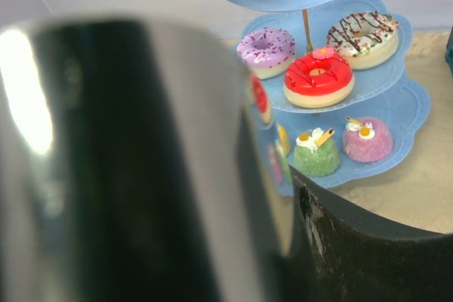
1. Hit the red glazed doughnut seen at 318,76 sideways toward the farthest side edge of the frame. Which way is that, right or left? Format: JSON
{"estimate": "left"}
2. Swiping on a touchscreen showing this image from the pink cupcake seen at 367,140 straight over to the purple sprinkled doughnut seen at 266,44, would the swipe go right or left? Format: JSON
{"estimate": "left"}
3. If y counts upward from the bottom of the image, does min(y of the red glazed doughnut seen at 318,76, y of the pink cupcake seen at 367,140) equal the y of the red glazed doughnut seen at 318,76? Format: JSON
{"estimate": "no"}
